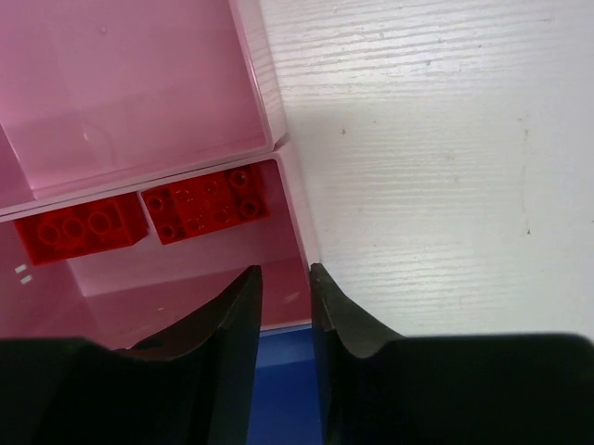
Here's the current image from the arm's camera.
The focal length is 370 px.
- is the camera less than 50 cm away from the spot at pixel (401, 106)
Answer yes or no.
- Yes.
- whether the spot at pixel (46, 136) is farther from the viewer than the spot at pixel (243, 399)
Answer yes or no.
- Yes.
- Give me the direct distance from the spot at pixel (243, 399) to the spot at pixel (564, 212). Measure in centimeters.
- 20.8 cm.
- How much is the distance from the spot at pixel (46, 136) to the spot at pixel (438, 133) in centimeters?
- 22.2 cm.
